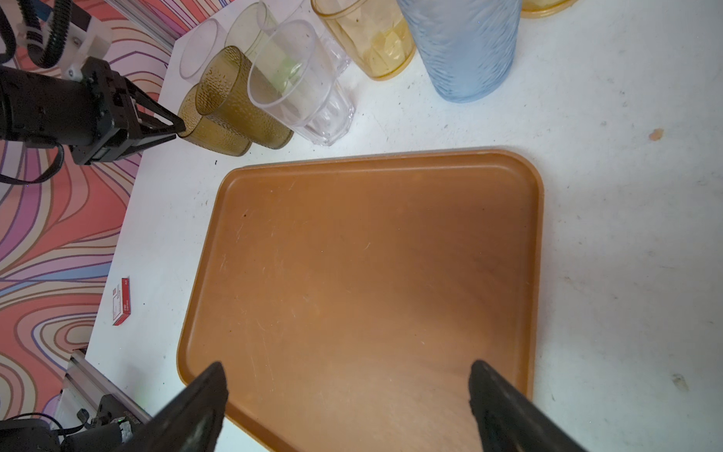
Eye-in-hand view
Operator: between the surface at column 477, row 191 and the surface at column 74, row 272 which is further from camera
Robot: the surface at column 74, row 272
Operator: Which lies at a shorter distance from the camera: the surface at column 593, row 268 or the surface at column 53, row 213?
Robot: the surface at column 593, row 268
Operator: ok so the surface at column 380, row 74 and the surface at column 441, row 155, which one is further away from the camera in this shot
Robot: the surface at column 380, row 74
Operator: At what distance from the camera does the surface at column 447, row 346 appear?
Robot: 200 millimeters
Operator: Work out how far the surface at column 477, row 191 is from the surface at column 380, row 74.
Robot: 159 millimeters
